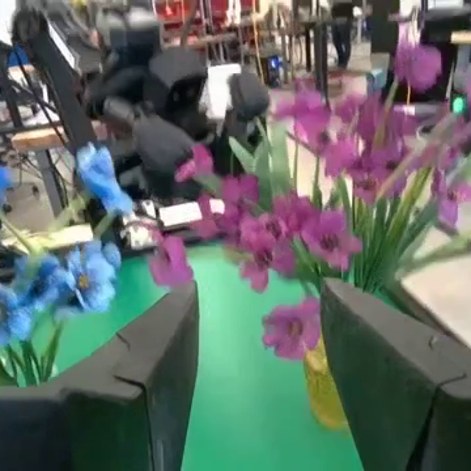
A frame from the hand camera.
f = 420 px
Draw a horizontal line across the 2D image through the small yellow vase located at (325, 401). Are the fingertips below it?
no
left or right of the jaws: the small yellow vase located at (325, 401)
right
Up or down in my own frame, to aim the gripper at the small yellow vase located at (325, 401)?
down
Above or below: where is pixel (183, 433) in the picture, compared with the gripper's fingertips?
below
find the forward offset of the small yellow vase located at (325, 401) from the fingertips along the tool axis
0.211 m
